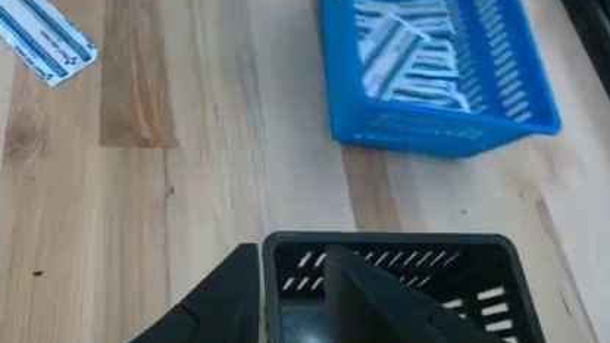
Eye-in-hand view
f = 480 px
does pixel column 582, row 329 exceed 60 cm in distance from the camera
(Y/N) N
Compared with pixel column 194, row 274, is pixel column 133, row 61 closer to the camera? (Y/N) N
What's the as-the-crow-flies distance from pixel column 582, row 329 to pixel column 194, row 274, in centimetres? The distance is about 21.4 cm.
